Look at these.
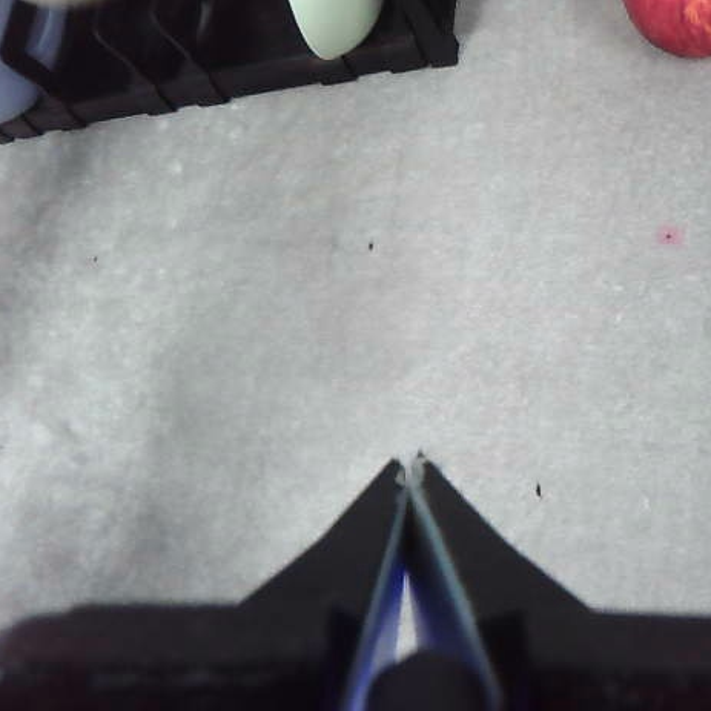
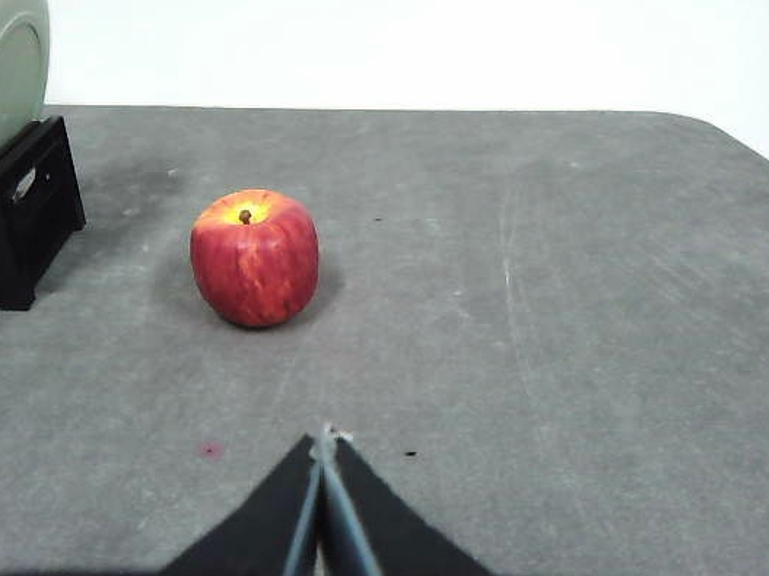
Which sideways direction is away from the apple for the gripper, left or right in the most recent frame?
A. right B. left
A
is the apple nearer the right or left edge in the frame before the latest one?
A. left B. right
B
